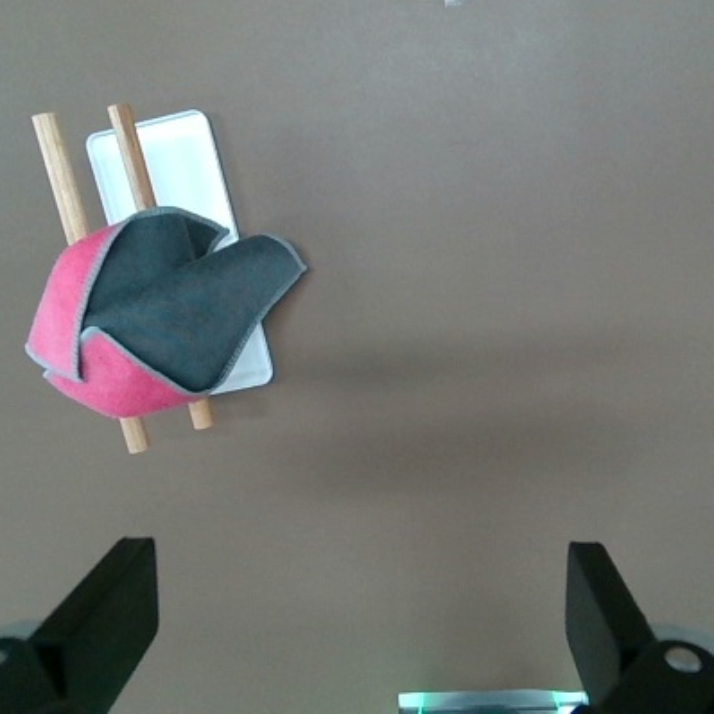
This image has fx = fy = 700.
1. need to line the fingers up with the cloth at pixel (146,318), which way, left or right?
Hmm, left.
2. By how much should the gripper move forward to bring its tips level with the cloth?
306 millimetres or so.
